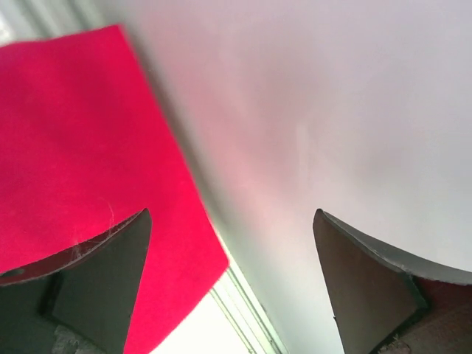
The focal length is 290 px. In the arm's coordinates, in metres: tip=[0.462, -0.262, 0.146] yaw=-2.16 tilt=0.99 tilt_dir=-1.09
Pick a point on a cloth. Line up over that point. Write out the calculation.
Cloth: pixel (91, 156)
Spot straight below the gripper: (147, 198)
Gap right in the image: about -0.044 m
Gap up in the image: about 0.035 m
Image right, in the arm's axes = (cos(yaw), sin(yaw)) = (cos(-2.16), sin(-2.16)) = (-0.556, -0.831)
Image up, in the arm's axes = (-sin(yaw), cos(yaw)) = (0.831, -0.556)
Move = gap right * image right + gap up * image up = -0.044 * (-0.556, -0.831) + 0.035 * (0.831, -0.556) = (0.054, 0.017) m
Target = tip + move = (0.462, -0.262) + (0.054, 0.017) = (0.516, -0.245) m
Distance to move = sqrt(0.054^2 + 0.017^2) = 0.057 m
Lined up to begin with (within 0.02 m)? 0.057 >= 0.02, so no
